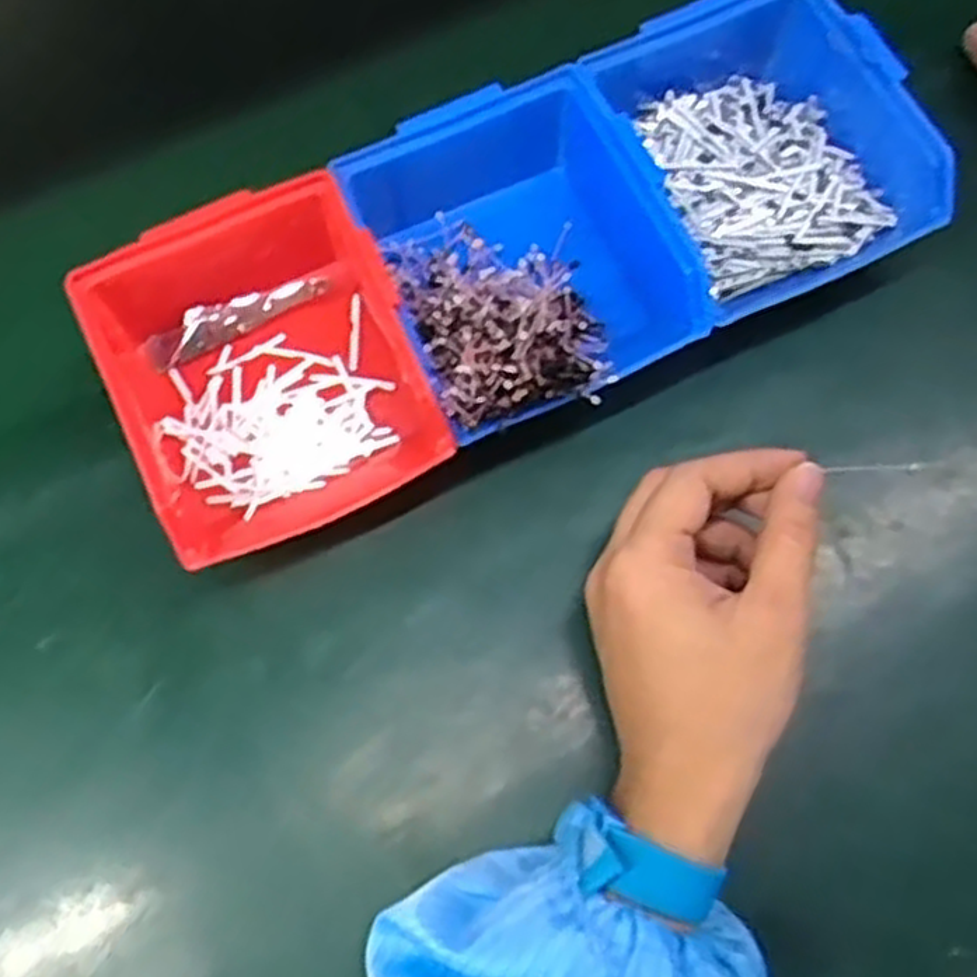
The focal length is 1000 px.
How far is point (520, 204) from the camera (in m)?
0.406
